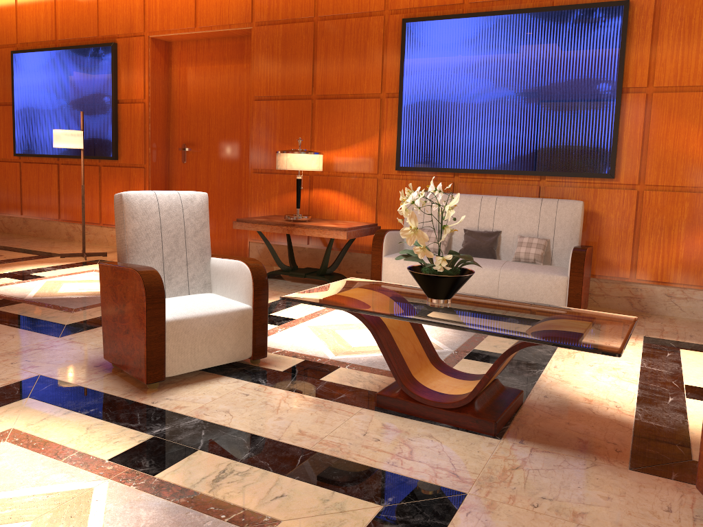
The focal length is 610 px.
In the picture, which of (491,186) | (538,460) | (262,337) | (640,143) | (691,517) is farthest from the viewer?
(491,186)

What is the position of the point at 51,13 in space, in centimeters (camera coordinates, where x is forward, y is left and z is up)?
(810, 399, 301)

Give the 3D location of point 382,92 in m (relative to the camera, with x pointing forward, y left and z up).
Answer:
(6.09, -0.31, 1.47)

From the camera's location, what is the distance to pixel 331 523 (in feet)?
6.41

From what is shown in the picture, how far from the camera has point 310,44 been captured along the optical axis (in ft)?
20.9

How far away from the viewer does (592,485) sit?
2.25 meters

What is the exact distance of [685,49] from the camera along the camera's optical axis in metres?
4.86

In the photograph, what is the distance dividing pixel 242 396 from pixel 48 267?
13.9 ft

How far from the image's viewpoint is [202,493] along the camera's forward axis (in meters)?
2.11

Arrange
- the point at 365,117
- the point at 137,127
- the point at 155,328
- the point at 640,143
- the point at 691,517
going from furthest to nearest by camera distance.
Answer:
the point at 137,127, the point at 365,117, the point at 640,143, the point at 155,328, the point at 691,517

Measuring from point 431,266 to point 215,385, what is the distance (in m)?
1.26

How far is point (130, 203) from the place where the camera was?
10.9 feet

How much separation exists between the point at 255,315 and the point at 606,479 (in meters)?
1.92

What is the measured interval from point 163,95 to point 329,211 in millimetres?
2907

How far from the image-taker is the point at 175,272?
346 centimetres

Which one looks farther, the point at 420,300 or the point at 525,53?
the point at 525,53

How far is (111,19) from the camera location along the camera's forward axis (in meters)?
7.63

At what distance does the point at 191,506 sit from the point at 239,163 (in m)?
5.72

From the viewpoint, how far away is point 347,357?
3663mm

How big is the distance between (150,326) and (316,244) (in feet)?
12.0

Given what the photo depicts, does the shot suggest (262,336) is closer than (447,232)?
No

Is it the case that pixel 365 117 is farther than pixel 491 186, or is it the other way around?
pixel 365 117

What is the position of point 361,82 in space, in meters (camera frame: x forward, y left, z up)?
(6.16, -0.10, 1.58)
